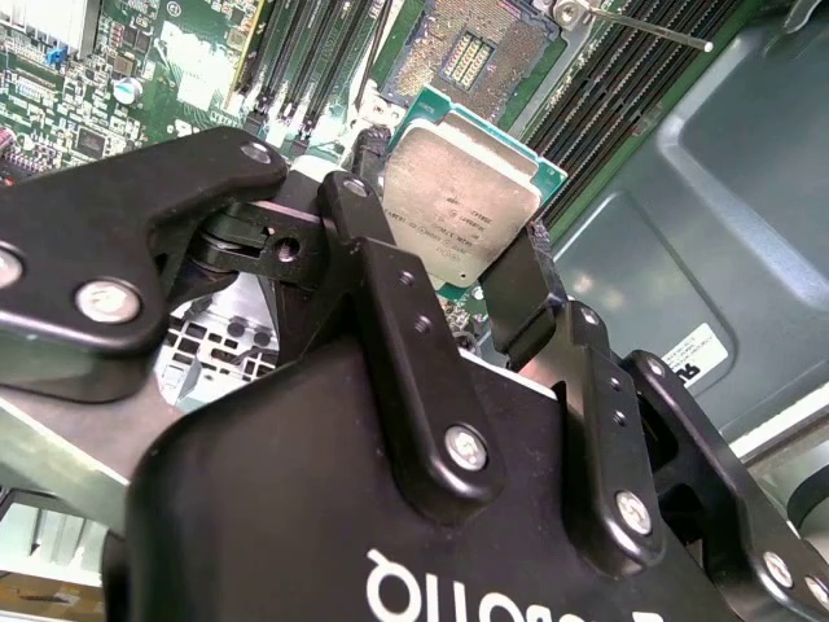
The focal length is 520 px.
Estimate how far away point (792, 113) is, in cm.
17.8
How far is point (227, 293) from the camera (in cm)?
30.6
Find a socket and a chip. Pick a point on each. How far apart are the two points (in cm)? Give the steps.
Socket: pixel (469, 58), depth ≈ 20.9 cm
Chip: pixel (459, 193), depth ≈ 14.2 cm
Difference across the image ≈ 7.1 cm
Depth difference = 20.9 − 14.2 = 6.7 cm
Total distance = √(difference across the image² + depth difference²) = √(7.1² + 6.7²) = 9.8 cm
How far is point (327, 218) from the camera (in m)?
0.11
